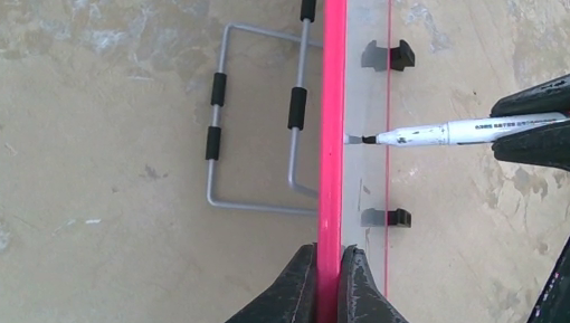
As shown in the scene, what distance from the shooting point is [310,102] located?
42.7 cm

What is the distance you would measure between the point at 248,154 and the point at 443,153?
0.190m

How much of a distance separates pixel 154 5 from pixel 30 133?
13.4cm

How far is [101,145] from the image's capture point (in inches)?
14.90

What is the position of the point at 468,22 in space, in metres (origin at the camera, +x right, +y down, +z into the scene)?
(0.193, -0.146, 0.486)

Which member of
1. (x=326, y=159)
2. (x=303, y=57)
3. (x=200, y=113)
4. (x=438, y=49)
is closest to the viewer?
(x=326, y=159)

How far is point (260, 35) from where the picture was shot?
42.4 centimetres

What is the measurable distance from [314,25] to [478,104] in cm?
18.7

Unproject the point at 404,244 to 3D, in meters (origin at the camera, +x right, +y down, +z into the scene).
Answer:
(0.110, 0.076, 0.429)

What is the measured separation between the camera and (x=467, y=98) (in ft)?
1.547

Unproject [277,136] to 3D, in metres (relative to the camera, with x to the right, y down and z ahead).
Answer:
(-0.005, -0.021, 0.414)

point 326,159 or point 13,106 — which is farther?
point 13,106

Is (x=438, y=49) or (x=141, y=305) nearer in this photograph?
(x=141, y=305)

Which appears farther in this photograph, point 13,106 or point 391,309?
point 13,106

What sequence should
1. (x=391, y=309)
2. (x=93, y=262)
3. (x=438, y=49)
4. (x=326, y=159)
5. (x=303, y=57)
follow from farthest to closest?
(x=438, y=49), (x=303, y=57), (x=93, y=262), (x=326, y=159), (x=391, y=309)

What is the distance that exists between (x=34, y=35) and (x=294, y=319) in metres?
0.363

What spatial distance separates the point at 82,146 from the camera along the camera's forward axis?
375 mm

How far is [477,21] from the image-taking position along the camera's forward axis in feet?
1.606

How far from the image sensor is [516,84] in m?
0.492

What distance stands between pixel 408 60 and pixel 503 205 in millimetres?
177

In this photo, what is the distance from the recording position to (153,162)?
1.266ft

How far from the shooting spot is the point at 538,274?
46.3 centimetres

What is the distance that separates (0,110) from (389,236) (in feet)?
1.031
